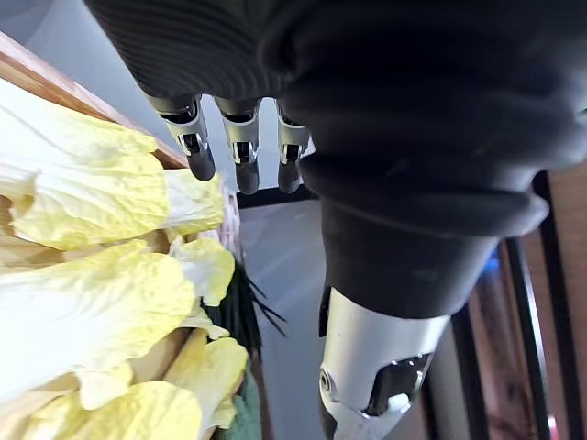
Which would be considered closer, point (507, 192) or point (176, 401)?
point (507, 192)

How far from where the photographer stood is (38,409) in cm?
18.4

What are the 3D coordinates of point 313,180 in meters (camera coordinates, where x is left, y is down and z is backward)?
(-0.003, -0.011, -0.061)

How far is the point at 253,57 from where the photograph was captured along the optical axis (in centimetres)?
6.0

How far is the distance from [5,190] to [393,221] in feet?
0.69

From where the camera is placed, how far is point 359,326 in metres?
0.07

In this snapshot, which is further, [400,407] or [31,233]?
[31,233]

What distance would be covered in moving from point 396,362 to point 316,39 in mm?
69

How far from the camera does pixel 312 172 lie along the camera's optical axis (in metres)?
0.06

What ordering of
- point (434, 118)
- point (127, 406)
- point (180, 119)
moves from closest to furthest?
1. point (434, 118)
2. point (180, 119)
3. point (127, 406)

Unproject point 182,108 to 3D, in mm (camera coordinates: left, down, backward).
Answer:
(55, -56, -130)

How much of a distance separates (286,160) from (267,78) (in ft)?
0.34

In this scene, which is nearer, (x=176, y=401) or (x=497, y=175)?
(x=497, y=175)

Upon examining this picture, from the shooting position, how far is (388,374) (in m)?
0.07

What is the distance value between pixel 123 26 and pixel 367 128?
0.06m

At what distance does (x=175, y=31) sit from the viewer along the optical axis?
6.1cm

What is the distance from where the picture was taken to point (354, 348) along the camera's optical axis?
0.223 ft

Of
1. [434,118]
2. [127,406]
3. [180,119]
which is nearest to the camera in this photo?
[434,118]

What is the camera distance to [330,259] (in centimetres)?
6.8

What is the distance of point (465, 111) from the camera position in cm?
4.3

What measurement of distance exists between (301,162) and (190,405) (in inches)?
10.39

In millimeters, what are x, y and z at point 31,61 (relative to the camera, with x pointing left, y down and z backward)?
(163, -101, -165)

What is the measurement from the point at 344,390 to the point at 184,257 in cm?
30.8
